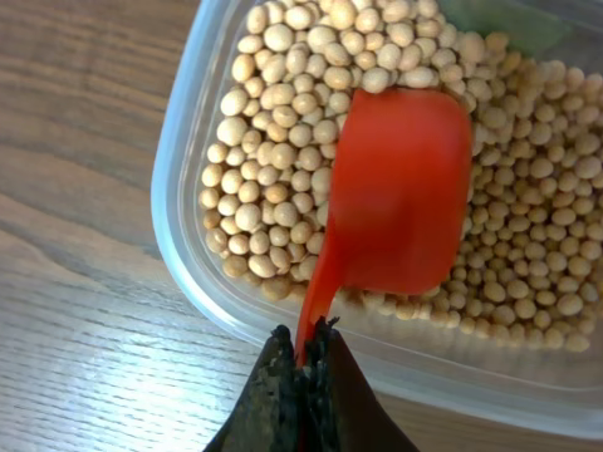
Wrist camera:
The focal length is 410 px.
The spot at pixel x=420, y=347 lies at roughly 6.9 inches from the camera.
For the spot at pixel x=214, y=353 versus the spot at pixel x=562, y=242, the deeper object is the spot at pixel x=214, y=353.
From where the picture was taken, the spot at pixel x=146, y=306 is about 7.0 inches away.
In this image, the depth of the spot at pixel x=108, y=89 is roughly 6.8 inches.
Along the camera's viewing axis, the spot at pixel x=145, y=359 is 7.1 inches out.
